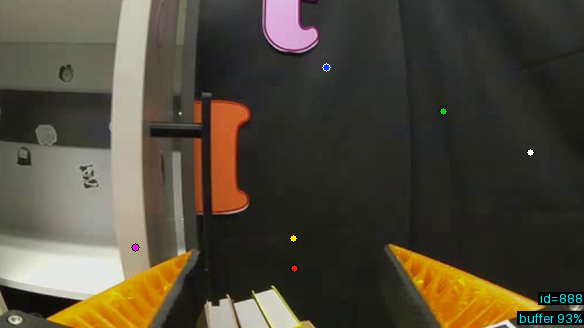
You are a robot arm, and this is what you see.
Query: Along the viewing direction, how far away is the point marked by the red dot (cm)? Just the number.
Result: 104.1
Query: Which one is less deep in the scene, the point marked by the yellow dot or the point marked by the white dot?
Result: point marked by the white dot
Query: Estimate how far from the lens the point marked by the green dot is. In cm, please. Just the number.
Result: 107.8
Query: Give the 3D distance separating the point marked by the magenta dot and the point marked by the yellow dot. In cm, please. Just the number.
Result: 89.1
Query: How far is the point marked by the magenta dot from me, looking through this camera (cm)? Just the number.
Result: 17.3
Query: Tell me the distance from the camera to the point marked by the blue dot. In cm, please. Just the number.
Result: 106.0
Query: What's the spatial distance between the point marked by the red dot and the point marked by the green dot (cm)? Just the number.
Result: 70.5
